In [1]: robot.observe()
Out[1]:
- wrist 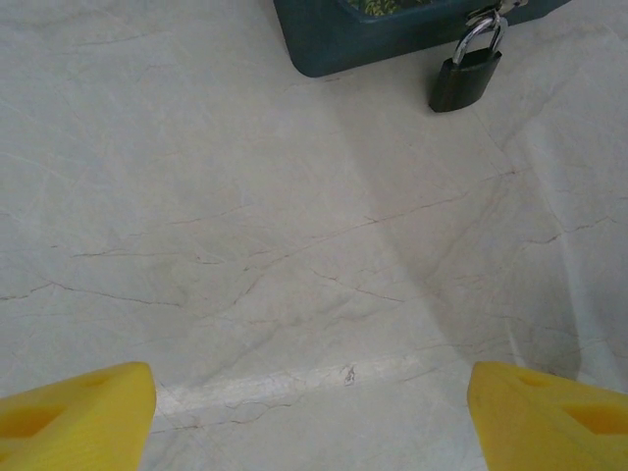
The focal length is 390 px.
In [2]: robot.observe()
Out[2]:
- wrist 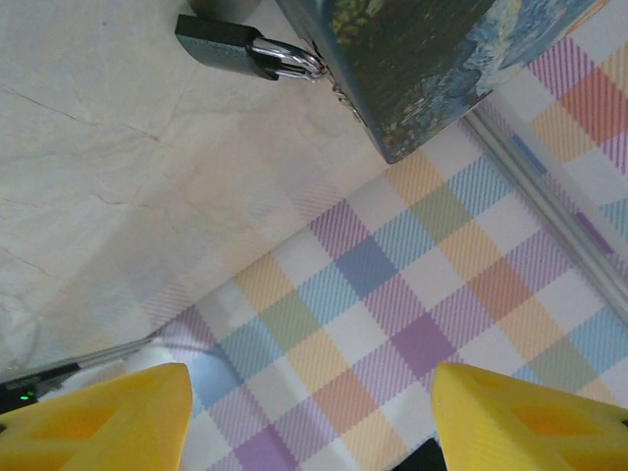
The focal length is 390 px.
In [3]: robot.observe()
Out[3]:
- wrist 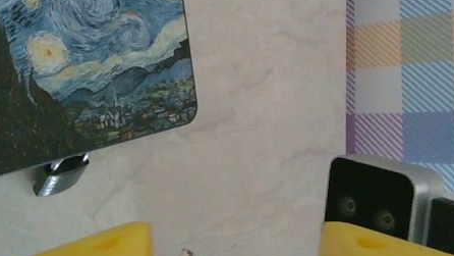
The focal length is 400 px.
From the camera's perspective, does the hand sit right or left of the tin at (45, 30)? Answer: right
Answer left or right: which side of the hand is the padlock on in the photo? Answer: left
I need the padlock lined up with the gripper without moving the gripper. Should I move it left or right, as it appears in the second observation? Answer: right
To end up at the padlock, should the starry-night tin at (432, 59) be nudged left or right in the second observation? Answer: left
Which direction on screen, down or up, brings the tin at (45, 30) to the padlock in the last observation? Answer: down
